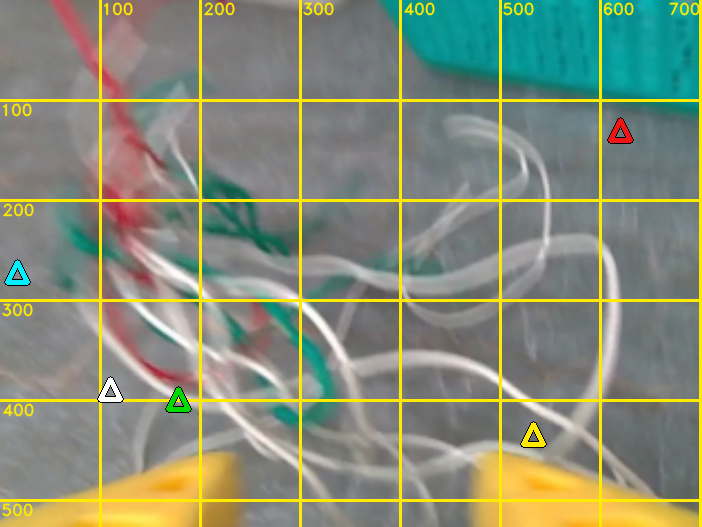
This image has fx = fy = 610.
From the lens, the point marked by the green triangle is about 21.3 centimetres away.
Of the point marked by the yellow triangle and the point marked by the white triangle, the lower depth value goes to the point marked by the yellow triangle.
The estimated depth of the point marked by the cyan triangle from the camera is 28.5 centimetres.
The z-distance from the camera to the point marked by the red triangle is 22.7 centimetres.
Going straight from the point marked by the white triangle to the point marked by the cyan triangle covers 10.1 centimetres.
